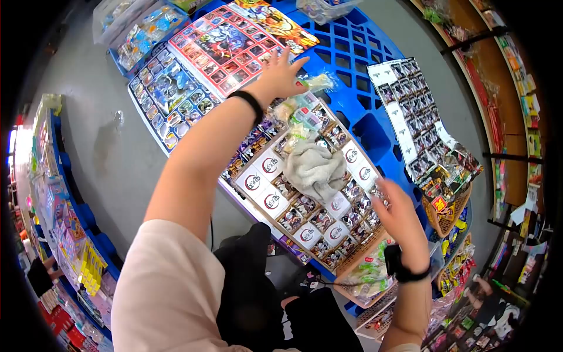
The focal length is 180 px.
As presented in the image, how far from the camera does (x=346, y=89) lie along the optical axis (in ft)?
1.508

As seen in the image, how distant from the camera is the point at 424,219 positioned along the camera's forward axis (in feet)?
1.861

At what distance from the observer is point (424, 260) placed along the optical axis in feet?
0.682

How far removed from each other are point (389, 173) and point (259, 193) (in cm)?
41.2

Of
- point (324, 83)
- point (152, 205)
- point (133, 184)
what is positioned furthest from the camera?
point (133, 184)

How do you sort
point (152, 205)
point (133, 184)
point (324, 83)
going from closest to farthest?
point (152, 205) < point (324, 83) < point (133, 184)

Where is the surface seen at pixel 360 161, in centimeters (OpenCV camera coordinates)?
(22.9, -6.0, 49.2)

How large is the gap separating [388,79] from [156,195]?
2.245 feet

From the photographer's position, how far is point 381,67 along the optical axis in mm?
455

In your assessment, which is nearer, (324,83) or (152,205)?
(152,205)

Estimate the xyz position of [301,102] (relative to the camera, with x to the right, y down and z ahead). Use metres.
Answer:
(0.048, -0.203, 0.426)

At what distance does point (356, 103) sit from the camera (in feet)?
1.529

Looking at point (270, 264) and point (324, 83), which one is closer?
point (324, 83)

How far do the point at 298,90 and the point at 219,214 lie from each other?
460mm

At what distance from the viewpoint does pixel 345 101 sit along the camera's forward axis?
466mm

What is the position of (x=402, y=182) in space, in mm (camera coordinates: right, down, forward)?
(403, 0, 510)

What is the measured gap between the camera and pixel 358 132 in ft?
1.956

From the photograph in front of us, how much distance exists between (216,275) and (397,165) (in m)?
0.589

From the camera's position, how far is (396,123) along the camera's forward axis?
0.485m

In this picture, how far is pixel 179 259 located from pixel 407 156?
0.660 meters

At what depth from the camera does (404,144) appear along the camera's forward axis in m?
0.503

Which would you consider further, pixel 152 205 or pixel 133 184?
pixel 133 184

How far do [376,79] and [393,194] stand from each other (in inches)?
16.46
